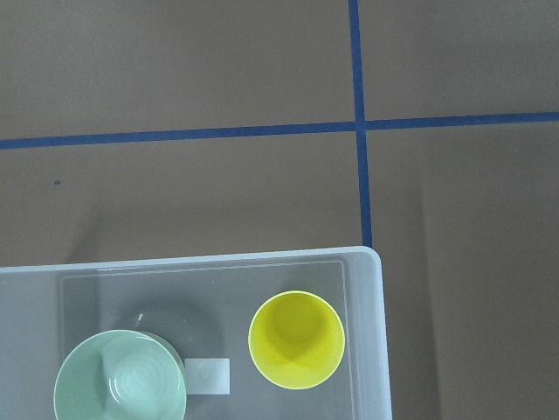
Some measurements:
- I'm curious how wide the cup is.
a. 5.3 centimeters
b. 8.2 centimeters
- b
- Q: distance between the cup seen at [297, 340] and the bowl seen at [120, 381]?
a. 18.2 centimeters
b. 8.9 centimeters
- a
